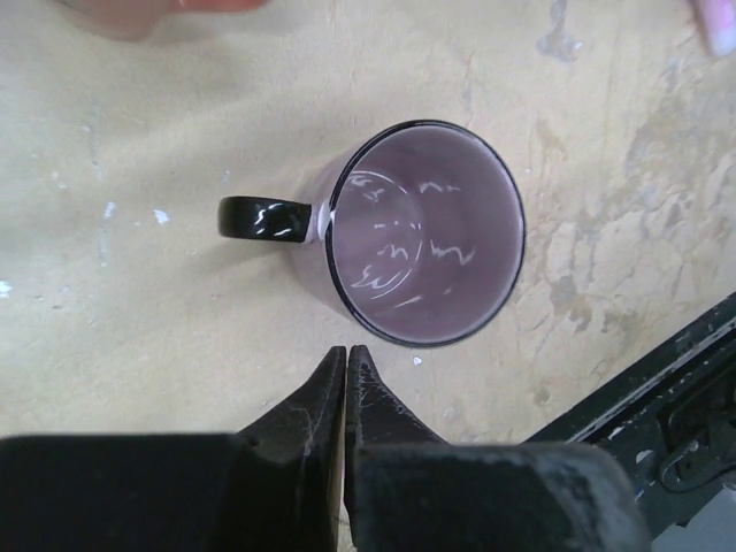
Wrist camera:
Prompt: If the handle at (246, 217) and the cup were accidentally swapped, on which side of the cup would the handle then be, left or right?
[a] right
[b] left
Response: [a] right

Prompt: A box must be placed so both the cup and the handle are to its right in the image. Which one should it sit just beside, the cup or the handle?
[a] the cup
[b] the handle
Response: [b] the handle

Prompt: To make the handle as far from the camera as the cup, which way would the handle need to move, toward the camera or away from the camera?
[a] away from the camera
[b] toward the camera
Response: [a] away from the camera

